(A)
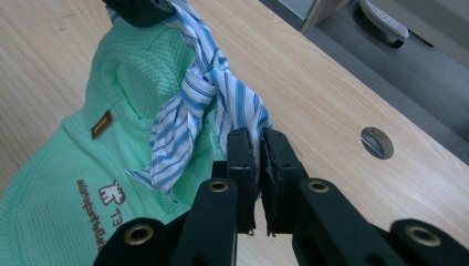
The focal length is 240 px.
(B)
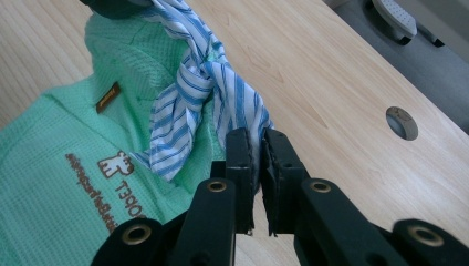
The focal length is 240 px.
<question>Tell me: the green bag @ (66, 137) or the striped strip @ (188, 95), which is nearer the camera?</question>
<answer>the striped strip</answer>
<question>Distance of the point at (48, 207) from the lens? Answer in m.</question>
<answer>0.162 m</answer>
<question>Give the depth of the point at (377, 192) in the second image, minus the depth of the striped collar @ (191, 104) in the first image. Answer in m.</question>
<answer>0.137 m</answer>
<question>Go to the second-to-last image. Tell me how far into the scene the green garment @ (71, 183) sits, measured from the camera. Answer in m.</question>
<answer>0.212 m</answer>
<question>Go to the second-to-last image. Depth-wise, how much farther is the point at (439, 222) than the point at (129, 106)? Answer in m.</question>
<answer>0.112 m</answer>
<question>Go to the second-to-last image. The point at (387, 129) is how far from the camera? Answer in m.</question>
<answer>0.338 m</answer>
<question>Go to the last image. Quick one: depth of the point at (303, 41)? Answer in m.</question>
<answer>0.322 m</answer>
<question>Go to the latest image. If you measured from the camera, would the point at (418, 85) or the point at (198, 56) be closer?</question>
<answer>the point at (198, 56)</answer>
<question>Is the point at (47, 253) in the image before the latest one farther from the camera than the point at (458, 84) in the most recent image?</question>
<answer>no</answer>
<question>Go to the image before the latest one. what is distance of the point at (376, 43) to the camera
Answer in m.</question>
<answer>1.412 m</answer>
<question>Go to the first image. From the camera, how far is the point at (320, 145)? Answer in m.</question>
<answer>0.299 m</answer>
